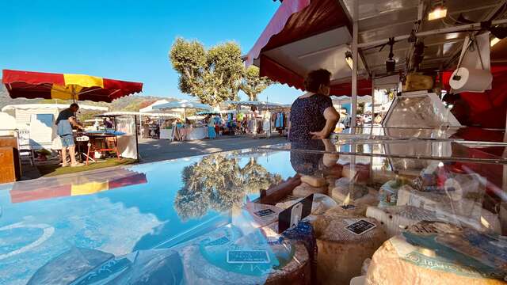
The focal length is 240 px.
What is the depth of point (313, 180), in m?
1.169
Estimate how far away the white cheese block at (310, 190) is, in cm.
113.8
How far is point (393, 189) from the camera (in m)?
1.103
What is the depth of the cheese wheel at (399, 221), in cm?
82.4
